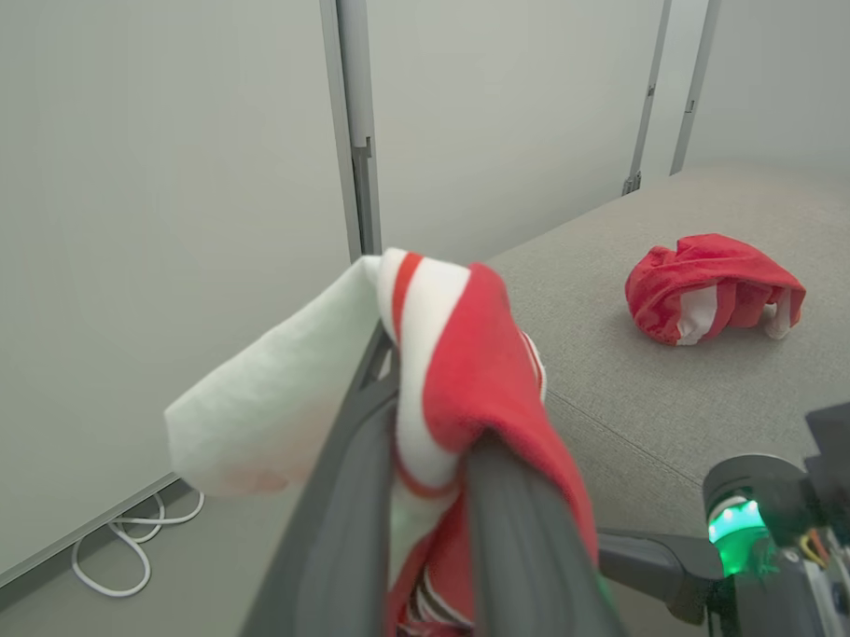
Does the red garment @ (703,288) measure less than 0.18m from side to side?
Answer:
yes
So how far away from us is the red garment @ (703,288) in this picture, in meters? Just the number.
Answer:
0.412
